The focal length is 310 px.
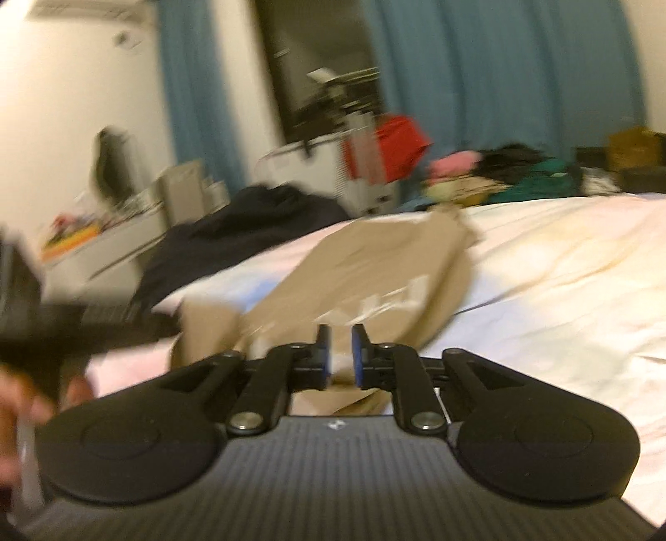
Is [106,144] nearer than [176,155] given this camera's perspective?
Yes

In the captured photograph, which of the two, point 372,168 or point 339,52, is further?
point 339,52

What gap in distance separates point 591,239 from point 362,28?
1853mm

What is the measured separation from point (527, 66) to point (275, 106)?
1.597 metres

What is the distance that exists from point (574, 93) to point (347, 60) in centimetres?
138.8

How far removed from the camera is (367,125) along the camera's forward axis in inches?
47.89

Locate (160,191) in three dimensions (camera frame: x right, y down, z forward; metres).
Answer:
(-0.884, -0.348, 1.323)

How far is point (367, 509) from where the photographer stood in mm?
37

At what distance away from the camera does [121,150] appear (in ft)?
4.961

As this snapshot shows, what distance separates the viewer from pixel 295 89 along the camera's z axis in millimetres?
1839

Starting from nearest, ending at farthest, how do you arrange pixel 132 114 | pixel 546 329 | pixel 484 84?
pixel 546 329 < pixel 484 84 < pixel 132 114

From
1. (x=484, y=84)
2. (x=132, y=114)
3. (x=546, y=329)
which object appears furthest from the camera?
(x=132, y=114)

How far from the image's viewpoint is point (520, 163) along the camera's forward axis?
115.7cm

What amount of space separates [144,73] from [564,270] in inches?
102.56

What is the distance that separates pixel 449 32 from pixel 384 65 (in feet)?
1.331

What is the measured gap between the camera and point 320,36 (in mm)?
1633

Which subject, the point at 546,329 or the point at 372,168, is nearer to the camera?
the point at 546,329

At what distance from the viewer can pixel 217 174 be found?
2.100 m

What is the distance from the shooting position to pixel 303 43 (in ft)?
5.531

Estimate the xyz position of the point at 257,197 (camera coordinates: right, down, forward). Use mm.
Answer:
(-168, -130, 605)

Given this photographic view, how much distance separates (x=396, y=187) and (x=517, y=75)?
0.926 metres

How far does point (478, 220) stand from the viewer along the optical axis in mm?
548

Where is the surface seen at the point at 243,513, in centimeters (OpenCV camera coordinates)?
(-1.5, 3.9, 3.5)
